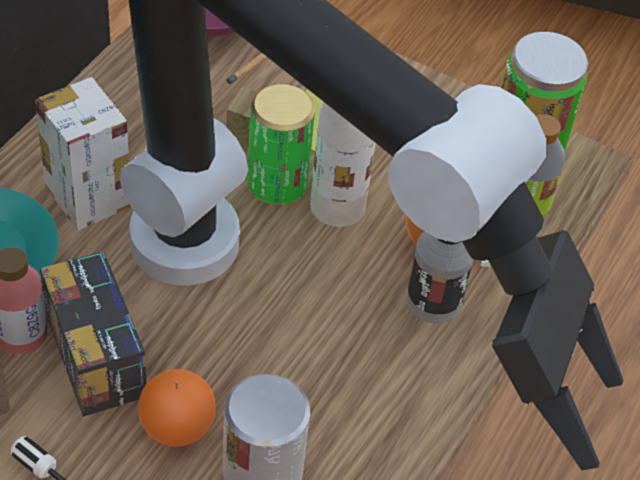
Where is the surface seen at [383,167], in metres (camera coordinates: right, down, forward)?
(0.070, -0.080, 1.523)

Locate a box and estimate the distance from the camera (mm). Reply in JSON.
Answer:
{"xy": [83, 151], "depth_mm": 1353}

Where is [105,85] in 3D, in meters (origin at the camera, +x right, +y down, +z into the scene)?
(-0.245, -0.176, 1.573)

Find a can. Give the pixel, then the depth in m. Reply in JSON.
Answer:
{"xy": [280, 144], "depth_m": 1.400}

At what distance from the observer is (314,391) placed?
1.329 metres

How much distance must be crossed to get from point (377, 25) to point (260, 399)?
1.898 m

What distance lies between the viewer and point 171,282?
1391mm

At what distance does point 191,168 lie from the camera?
1.300 meters

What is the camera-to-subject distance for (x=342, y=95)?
3.487 feet

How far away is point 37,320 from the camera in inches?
51.48

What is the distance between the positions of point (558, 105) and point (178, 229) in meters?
0.421

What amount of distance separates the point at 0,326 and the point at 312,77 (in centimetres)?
43.1

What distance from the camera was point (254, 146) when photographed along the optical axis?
1.422 metres

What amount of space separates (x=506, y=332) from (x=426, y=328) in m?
0.336

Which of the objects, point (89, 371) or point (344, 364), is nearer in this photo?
point (89, 371)

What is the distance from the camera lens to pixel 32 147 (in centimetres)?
150.4

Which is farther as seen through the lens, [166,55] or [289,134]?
[289,134]

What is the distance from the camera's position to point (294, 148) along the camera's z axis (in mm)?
1408

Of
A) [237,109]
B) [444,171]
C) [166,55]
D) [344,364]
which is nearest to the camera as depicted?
[444,171]
